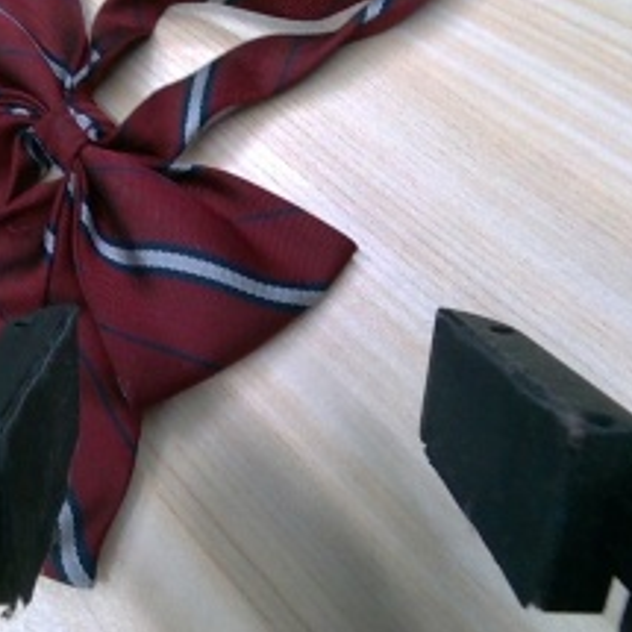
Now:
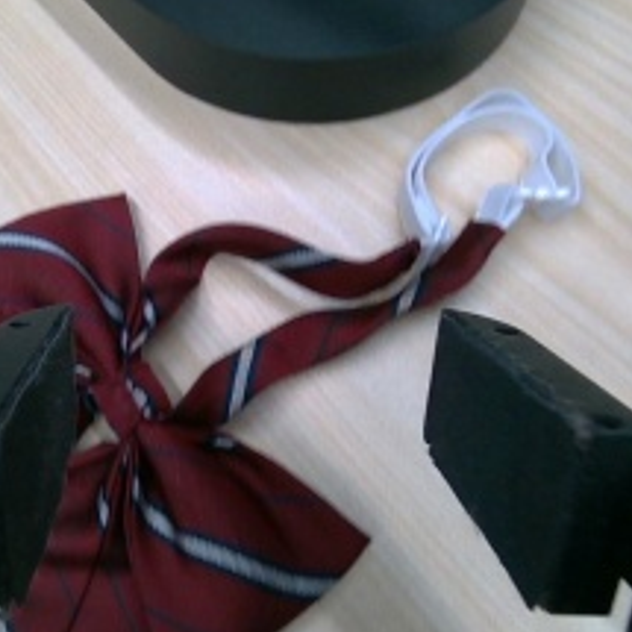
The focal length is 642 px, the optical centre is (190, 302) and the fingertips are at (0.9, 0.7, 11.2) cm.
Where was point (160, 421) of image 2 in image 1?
[107, 143]
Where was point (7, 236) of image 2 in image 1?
out of view
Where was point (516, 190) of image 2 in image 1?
out of view
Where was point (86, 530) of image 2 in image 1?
[33, 269]
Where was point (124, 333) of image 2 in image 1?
[67, 74]
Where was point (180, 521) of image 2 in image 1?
[136, 236]
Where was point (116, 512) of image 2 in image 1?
[63, 242]
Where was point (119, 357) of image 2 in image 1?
[60, 91]
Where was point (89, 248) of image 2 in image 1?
[29, 9]
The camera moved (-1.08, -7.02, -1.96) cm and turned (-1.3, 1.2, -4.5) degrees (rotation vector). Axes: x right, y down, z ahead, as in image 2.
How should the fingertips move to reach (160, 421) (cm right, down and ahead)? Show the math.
In image 1: (107, 143)
Lens distortion: small
Corrected for the turn = (107, 143) rotated by (1.3, -1.2, 4.5) degrees = (106, 120)
Shift in y = 120 - 421 = -301 px
Pixels from centre = 120 - 302 = -182 px
Depth = (focal length · move down - pixels from centre · move ahead) / shift = (642 · (-7.02) - (-182) · (-1.96)) / (-301) = (-4506.84 - 356.72) / (-301) = -4863.56 / (-301) = 16.2 cm
Right of the camera = (x - centre x) · depth / focal length = (160 - 190) · 16.2 / 642 = -0.8 cm
Down from the camera = (y - centre y) · depth / focal length = (421 - 302) · 16.2 / 642 = 3.0 cm
Offset = (right, down, depth) - fingertips = (-0.8, 3.0, 16.2) - (0.9, 0.7, 11.2) = (-1.7, 2.3, 5.0) cm
Between the fingers? no
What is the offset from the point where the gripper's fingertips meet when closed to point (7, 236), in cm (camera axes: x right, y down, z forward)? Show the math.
In image 1: out of view, so can't triangulate
Depth by eye ≈ 18.3 cm
Right of the camera = (x - centre x) · depth / focal length = (7 - 190) · 18.3 / 642 = -5.2 cm
Down from the camera = (y - centre y) · depth / focal length = (236 - 302) · 18.3 / 642 = -1.9 cm
Offset = (right, down, depth) - fingertips = (-5.2, -1.9, 18.3) - (0.9, 0.7, 11.2) = (-6.1, -2.6, 7.1) cm
Between the fingers? no
